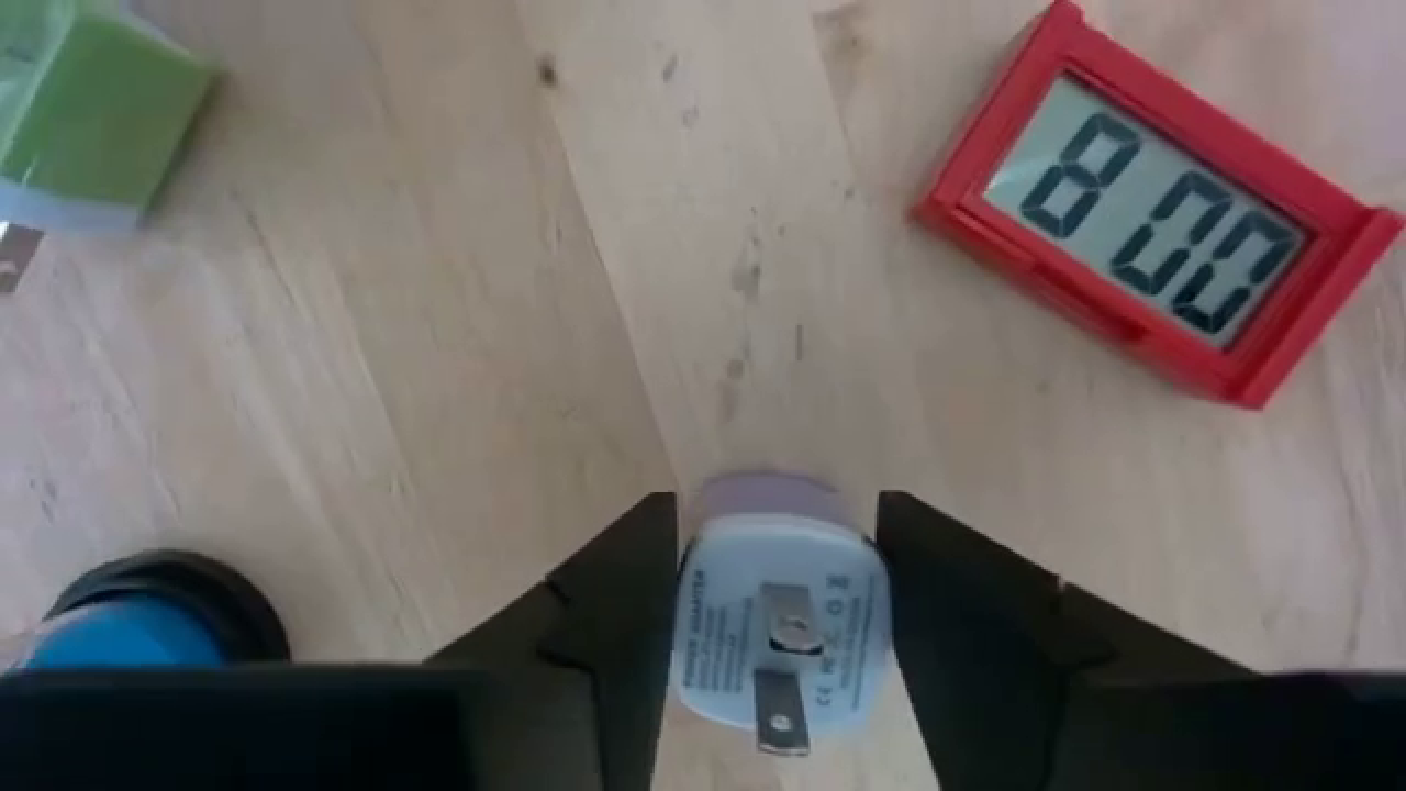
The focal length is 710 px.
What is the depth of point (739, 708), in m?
0.097
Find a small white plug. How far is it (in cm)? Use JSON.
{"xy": [774, 616], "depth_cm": 9.2}
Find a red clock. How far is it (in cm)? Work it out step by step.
Pixel: (1154, 231)
Endpoints: (979, 102), (1324, 326)
Span in pixels = √((1324 − 979)² + (326 − 102)²) = 411 px
Physical span ≈ 6.2 cm
Distance from the camera = focal length × physical span / span in pixels = 710 × 6.2 / 411 = 10.7 cm
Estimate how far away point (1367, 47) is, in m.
0.115
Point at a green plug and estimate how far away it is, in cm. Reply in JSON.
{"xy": [91, 110], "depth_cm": 10.5}
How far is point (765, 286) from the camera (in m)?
0.124
